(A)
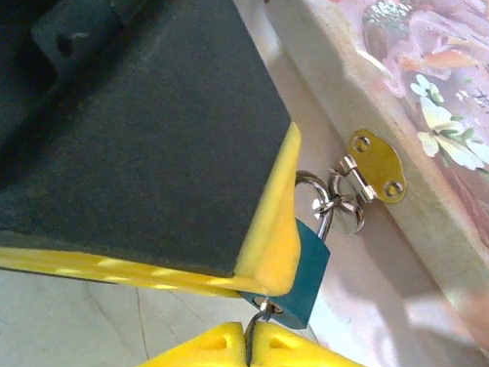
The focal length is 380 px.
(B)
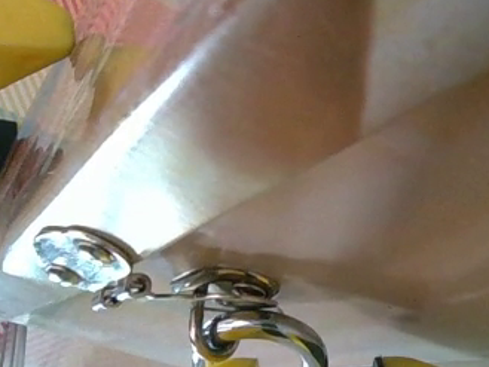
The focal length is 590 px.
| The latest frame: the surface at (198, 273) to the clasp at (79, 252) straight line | 0.020 m |
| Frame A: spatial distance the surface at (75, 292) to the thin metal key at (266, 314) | 0.072 m |
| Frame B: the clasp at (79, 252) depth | 0.086 m |
